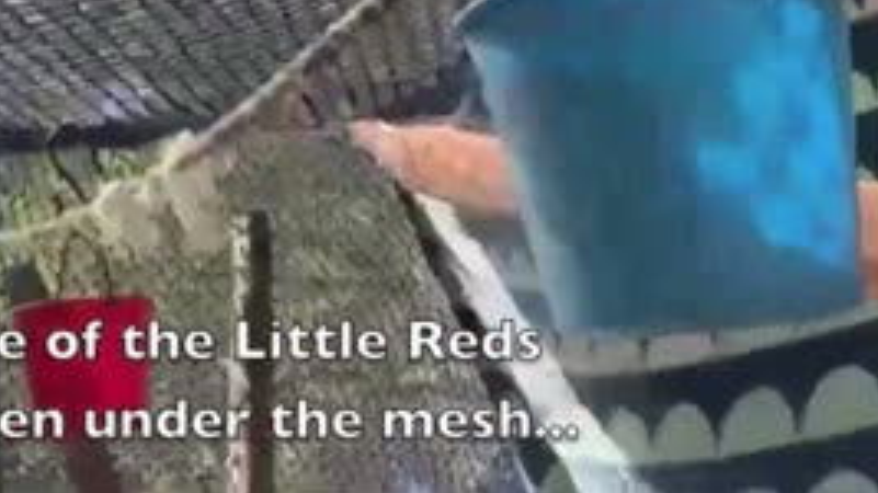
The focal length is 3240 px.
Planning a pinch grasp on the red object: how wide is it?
0.13 m
